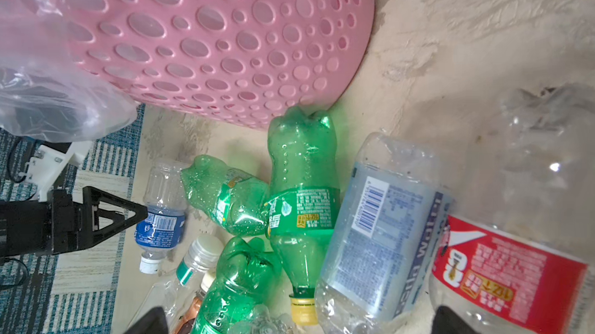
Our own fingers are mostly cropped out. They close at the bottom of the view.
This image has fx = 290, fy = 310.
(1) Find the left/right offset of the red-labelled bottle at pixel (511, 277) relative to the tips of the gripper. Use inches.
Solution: 3.6 right
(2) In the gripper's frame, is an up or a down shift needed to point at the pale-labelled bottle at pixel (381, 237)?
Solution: down
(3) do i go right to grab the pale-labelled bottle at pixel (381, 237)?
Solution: Yep.
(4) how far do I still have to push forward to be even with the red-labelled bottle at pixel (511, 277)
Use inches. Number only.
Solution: 0.9
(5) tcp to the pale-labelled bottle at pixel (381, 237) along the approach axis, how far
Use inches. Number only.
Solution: 2.8
